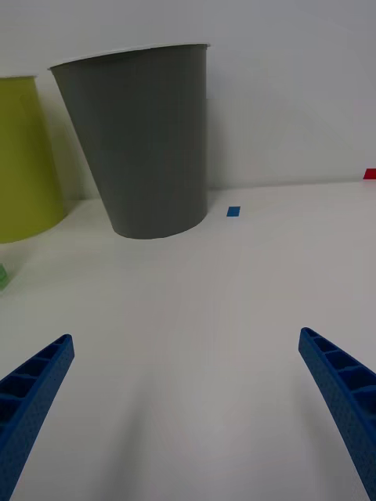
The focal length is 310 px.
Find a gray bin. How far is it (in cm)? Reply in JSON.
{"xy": [145, 149], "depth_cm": 37.2}
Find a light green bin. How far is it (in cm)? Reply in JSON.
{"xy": [24, 160], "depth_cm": 45.9}
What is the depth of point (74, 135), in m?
0.58
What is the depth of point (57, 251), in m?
0.45
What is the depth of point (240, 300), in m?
0.30
